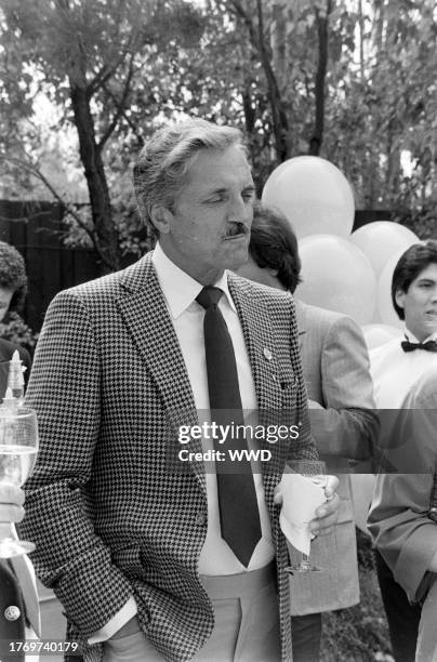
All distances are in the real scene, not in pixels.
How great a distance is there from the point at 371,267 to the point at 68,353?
2.15 m

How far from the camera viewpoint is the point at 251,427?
1559 millimetres

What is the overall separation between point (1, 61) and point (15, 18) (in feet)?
0.75

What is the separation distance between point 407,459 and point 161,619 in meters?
0.70

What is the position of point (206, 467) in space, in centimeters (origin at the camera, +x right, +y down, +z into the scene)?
(-2, 24, 151)

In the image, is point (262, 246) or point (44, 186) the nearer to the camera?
point (262, 246)

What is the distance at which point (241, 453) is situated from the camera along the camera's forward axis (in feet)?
5.06

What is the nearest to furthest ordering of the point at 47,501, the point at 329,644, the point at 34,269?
the point at 47,501, the point at 329,644, the point at 34,269

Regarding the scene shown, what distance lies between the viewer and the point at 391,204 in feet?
16.4

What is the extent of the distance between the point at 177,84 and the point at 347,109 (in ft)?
3.42

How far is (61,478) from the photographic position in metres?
1.45

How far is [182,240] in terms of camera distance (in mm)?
1572

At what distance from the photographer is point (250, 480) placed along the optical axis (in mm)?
1529

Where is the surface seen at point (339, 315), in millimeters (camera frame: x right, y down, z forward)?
(313, -41, 2227)

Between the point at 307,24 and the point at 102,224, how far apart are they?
1452 mm

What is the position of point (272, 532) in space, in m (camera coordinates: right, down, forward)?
(0.10, 0.37, 1.56)

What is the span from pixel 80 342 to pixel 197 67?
3185 millimetres

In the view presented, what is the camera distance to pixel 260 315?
5.51 ft

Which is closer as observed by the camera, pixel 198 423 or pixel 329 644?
pixel 198 423

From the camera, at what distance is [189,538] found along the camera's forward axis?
1442 mm

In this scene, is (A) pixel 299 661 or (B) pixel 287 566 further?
(A) pixel 299 661

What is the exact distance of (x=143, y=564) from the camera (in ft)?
4.84

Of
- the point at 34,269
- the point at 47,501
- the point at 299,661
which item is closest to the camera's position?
the point at 47,501
